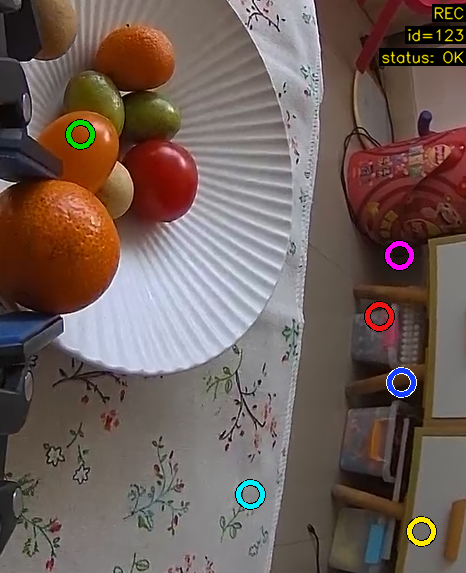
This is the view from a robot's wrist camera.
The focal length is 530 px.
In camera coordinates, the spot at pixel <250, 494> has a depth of 32.4 cm.
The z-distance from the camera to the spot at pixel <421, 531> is 90.1 cm.
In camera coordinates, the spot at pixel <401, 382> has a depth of 106.7 cm.
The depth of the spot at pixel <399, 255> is 128.7 cm.
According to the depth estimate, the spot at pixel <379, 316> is 114.8 cm from the camera.
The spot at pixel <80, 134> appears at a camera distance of 18.7 cm.
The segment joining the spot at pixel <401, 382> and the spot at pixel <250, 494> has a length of 82.1 cm.
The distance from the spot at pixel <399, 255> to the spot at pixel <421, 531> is 66.8 cm.
